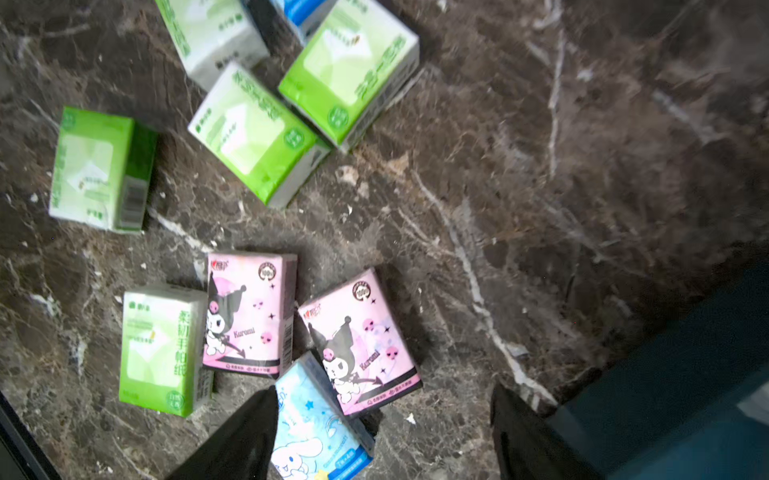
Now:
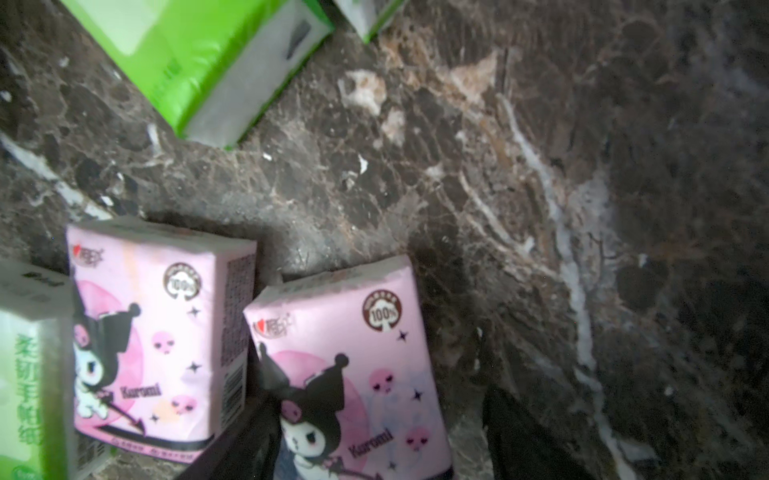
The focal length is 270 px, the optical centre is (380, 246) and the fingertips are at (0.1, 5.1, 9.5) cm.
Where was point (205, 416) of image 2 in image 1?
[276, 345]
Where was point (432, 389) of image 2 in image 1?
[394, 325]
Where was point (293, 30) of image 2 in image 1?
[314, 154]
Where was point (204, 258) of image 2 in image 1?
[277, 259]
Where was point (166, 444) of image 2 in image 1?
[256, 363]
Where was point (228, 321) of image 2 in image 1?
[286, 294]
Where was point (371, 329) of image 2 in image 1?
[358, 301]
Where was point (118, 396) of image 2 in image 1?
[232, 337]
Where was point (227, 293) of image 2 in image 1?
[286, 278]
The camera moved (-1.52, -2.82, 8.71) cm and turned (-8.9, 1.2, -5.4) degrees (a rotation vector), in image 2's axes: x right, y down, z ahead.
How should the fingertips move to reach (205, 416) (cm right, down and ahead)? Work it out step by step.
Match in image 1: (276, 345)
Lens distortion: small
Without the rotation = (276, 345) rotated by (8.9, -1.2, 5.4) degrees = (267, 290)
Shift in y = 290 - 416 = -126 px
Pixels from centre = 290 - 246 = 44 px
Depth = (focal length * move down - pixels from centre * move ahead) / shift = (270 * (-2.82) - 44 * 8.71) / (-126) = (-761.4 - 383.24) / (-126) = -1144.64 / (-126) = 9.1 cm
Right of the camera ≈ -5.9 cm
Down from the camera ≈ 5.3 cm
From the fingertips = (right, down, depth) - fingertips = (-5.9, 5.3, 9.1) - (0.1, 5.1, 9.5) = (-6.0, 0.2, -0.4) cm
Would the fingertips close on that exact spot? no
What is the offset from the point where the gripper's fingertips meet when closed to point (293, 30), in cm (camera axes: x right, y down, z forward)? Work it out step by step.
Match in image 1: (314, 154)
Lens distortion: small
Without the rotation = (314, 154) rotated by (8.9, -1.2, 5.4) degrees = (315, 97)
Shift in y = 97 - 30 = 67 px
Pixels from centre = 97 - 246 = -149 px
Depth = (focal length * move down - pixels from centre * move ahead) / shift = (270 * (-2.82) - (-149) * 8.71) / 67 = (-761.4 - (-1297.79)) / 67 = 536.39 / 67 = 8.0 cm
Right of the camera ≈ -2.6 cm
Down from the camera ≈ -6.0 cm
From the fingertips = (right, down, depth) - fingertips = (-2.6, -6.0, 8.0) - (0.1, 5.1, 9.5) = (-2.7, -11.1, -1.5) cm
Would the fingertips close on that exact spot? no
